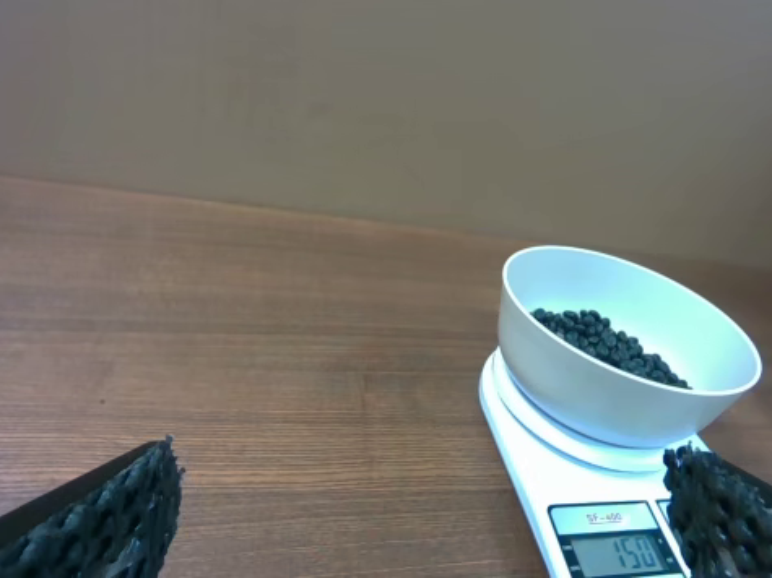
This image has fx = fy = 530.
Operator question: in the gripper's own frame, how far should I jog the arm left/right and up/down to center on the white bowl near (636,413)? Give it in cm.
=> 10.5 right; 11.0 down
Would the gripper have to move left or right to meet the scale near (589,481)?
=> right
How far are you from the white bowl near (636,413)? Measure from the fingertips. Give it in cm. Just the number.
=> 21.4
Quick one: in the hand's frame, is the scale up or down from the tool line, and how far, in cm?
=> 16.6 down
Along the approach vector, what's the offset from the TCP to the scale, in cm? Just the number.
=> 15.7
